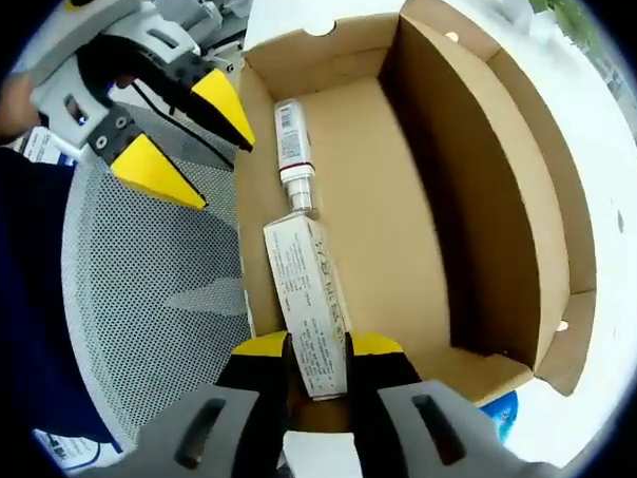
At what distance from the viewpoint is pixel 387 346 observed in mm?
85

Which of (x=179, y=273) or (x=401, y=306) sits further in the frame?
(x=179, y=273)

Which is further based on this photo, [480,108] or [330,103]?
[330,103]

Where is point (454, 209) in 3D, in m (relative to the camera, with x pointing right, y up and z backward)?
(0.111, 0.024, -0.157)

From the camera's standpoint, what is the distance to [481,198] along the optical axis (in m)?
0.117

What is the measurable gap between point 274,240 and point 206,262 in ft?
0.422

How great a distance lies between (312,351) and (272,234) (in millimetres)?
75

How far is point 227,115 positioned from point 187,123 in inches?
6.63

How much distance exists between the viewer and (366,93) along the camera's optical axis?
19.9 cm

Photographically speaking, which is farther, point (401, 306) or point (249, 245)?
point (401, 306)

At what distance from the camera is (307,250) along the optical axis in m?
0.128

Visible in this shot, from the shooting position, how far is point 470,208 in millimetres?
132

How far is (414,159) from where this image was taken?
180 millimetres

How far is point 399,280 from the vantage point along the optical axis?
17.2 centimetres

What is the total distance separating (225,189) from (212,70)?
0.173m

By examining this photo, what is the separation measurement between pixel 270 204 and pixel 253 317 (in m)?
0.082

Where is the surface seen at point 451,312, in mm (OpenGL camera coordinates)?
(112, -63, -155)

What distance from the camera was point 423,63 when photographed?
124mm

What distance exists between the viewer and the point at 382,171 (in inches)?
7.33

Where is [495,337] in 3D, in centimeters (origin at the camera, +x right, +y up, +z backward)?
(12.5, -7.0, -10.9)

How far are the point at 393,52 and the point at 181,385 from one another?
0.404 metres
